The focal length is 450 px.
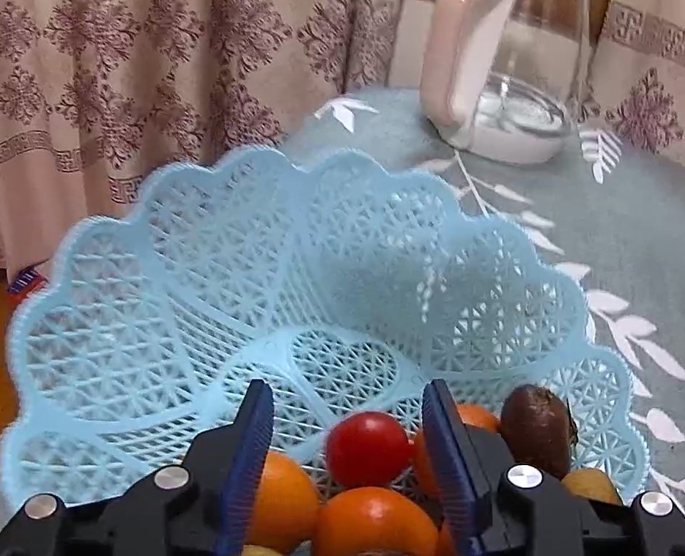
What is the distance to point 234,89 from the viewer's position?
2.027 feet

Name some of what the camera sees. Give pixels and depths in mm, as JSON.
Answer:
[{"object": "pale blue lattice basket", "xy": [217, 269], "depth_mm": 184}]

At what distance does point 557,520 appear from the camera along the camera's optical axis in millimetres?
63

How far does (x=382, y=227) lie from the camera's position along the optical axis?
0.210m

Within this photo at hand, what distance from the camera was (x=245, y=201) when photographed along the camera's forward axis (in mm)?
187

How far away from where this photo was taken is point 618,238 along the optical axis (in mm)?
304

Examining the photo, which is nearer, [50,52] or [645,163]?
[645,163]

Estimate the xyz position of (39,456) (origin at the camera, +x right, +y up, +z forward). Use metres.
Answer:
(-0.081, -0.047, 0.093)

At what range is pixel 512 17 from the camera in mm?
309

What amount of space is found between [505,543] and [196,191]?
16.0 cm

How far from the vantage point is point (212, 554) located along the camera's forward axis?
6.3 cm

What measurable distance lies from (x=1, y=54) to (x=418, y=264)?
105.3cm

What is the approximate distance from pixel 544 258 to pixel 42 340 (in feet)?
0.899

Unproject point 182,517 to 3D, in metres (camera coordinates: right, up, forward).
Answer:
(-0.029, -0.043, 0.070)

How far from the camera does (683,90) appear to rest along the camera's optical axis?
17.18 inches

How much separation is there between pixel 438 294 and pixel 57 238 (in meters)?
1.098

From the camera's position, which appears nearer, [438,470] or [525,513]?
[525,513]

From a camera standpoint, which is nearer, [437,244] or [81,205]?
[437,244]
